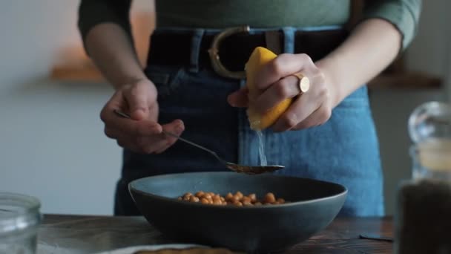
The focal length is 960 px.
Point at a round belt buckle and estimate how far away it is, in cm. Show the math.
Pixel: (216, 56)
Opposite edges: (222, 76), (228, 28)
Span in pixels = √((228 − 222)² + (76 − 28)²) = 48 px
Physical span ≈ 6.7 cm
Depth = focal length × physical span ÷ span in pixels = 960 × 6.7 ÷ 48 = 134.0 cm
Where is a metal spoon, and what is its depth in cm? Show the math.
Pixel: (225, 163)
Opposite edges: (114, 112), (280, 168)
Span in pixels = √((280 − 114)² + (168 − 112)²) = 175 px
Physical span ≈ 22.6 cm
Depth = focal length × physical span ÷ span in pixels = 960 × 22.6 ÷ 175 = 124.0 cm
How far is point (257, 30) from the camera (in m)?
1.365
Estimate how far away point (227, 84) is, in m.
1.359
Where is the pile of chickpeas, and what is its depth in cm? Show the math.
Pixel: (231, 199)
Opposite edges: (178, 197), (285, 201)
Span in pixels = √((285 − 178)² + (201 − 197)²) = 107 px
Physical span ≈ 12.9 cm
Depth = focal length × physical span ÷ span in pixels = 960 × 12.9 ÷ 107 = 115.7 cm
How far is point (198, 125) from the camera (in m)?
1.377
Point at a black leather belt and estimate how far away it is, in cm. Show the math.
Pixel: (236, 47)
Opposite edges: (150, 51), (343, 41)
Span in pixels = √((343 − 150)² + (51 − 41)²) = 193 px
Physical span ≈ 27.4 cm
Depth = focal length × physical span ÷ span in pixels = 960 × 27.4 ÷ 193 = 136.3 cm
